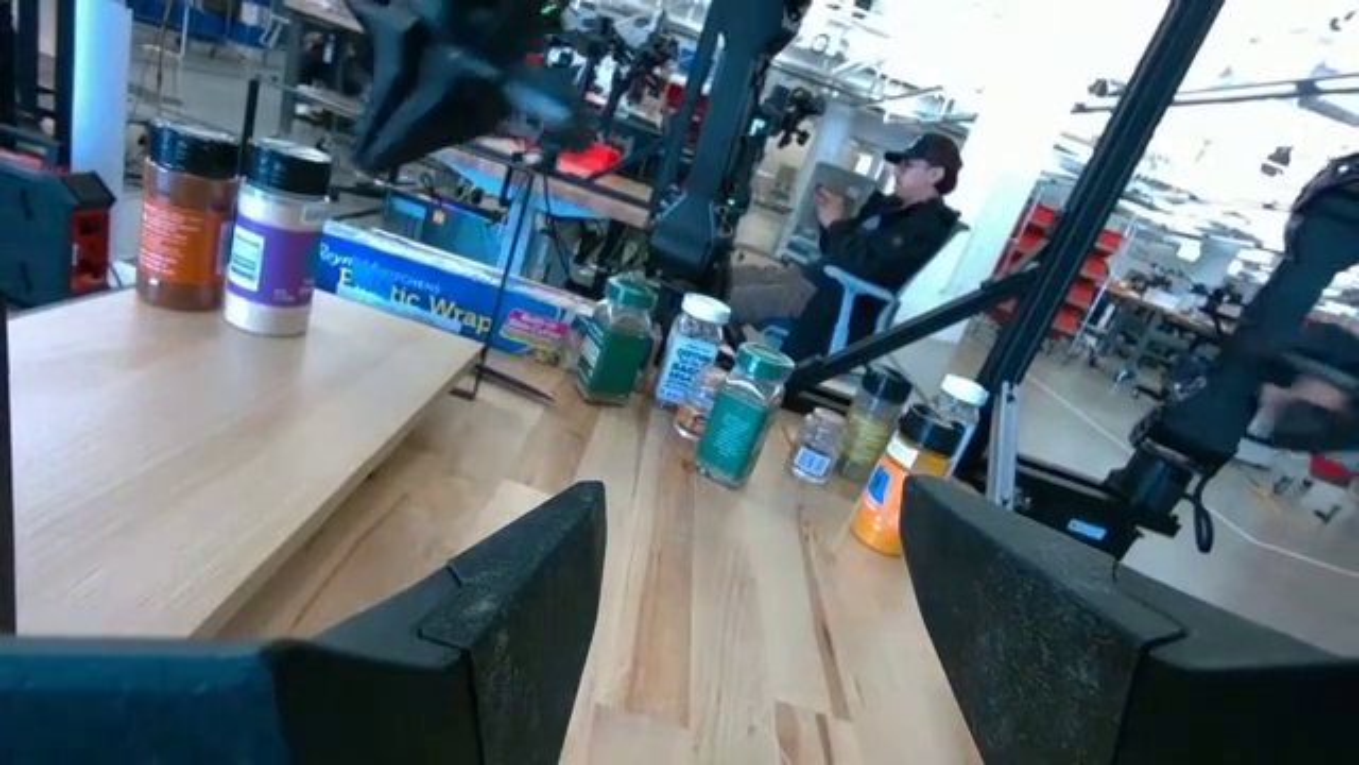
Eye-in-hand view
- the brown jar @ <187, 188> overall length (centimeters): 10.8
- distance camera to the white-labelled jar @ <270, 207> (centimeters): 38.9
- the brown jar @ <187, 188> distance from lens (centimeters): 38.5
